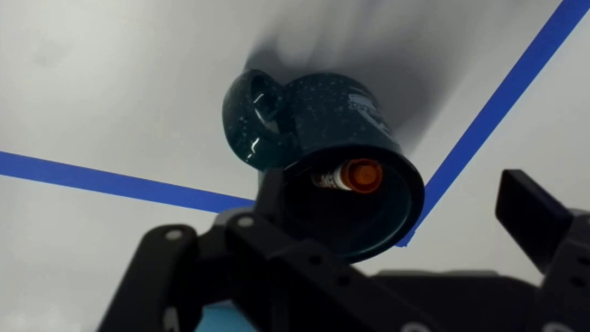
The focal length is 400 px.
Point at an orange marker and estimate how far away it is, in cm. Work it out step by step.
Pixel: (358, 174)
Endpoints: (347, 161), (347, 189)
Apparent span = 189 - 161 = 28 px
Real span ≈ 1.5 cm
Depth = focal length × real span / apparent span = 400 × 1.5 / 28 = 21.4 cm
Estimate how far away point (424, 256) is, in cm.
43.1
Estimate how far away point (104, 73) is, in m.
0.264
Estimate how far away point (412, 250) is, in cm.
42.1
